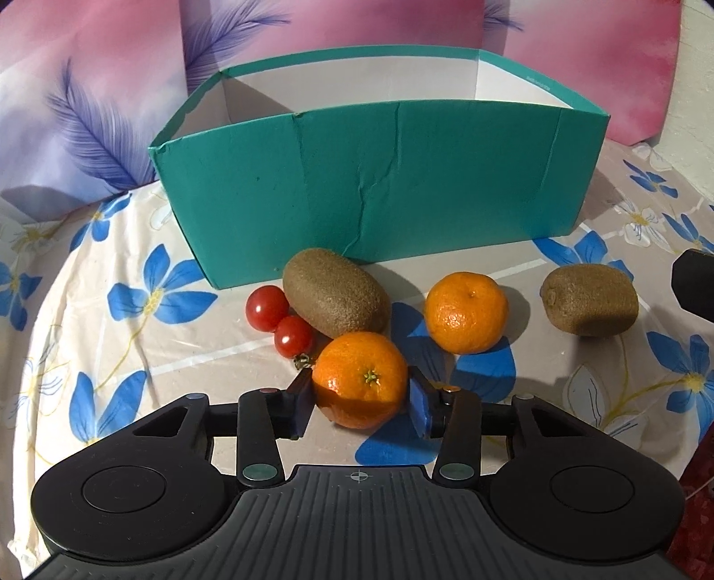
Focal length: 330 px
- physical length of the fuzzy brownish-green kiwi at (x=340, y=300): 0.06 metres
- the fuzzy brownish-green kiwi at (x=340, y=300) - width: 0.04 metres
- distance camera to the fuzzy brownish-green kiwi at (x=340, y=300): 0.16 metres
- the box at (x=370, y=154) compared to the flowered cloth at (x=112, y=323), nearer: the box
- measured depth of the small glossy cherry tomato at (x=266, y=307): 0.18 metres
